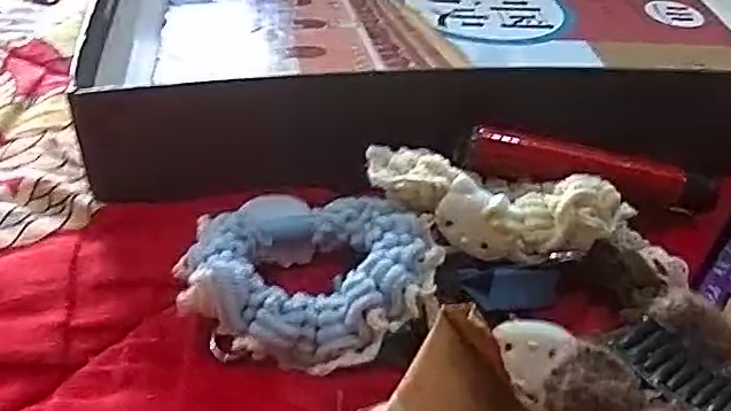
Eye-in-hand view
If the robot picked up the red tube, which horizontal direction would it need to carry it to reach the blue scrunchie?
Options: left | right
left
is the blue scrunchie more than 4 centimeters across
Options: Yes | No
Yes
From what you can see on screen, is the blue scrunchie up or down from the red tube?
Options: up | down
down
